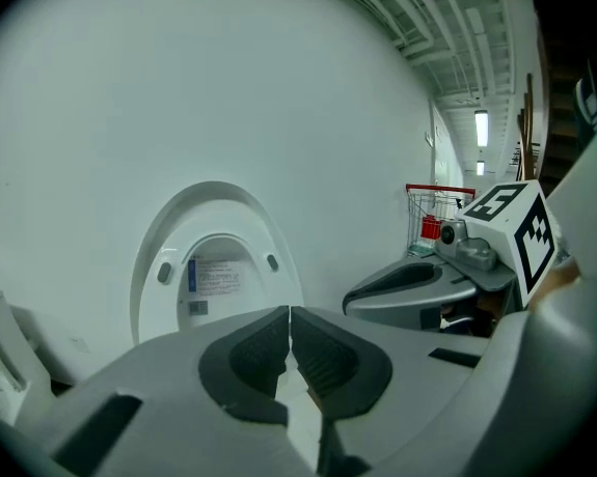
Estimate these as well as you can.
Could you figure out which of the spot at (327, 197) and the spot at (416, 271) is farther away?
spot at (327, 197)
Work out how far the spot at (211, 189) is from the camera's viewpoint. Use mm. Digits only.
335
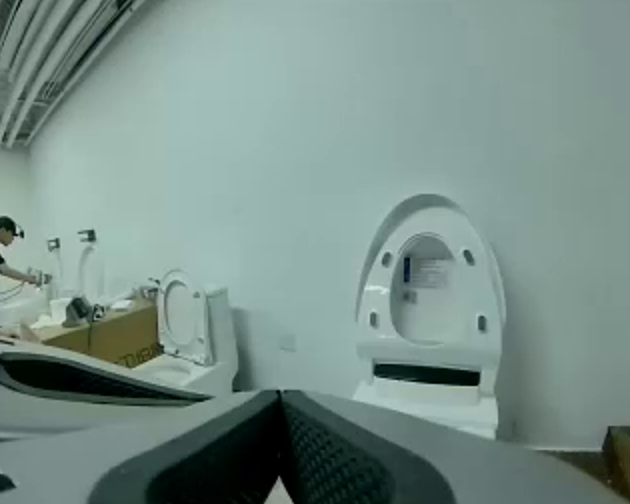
Could you figure out which of the spot at (151, 311) and the spot at (487, 241) is farther away?
spot at (151, 311)
Work out how far the spot at (349, 311) is from the camera's viewpoint. Use mm. Digits only.
1151
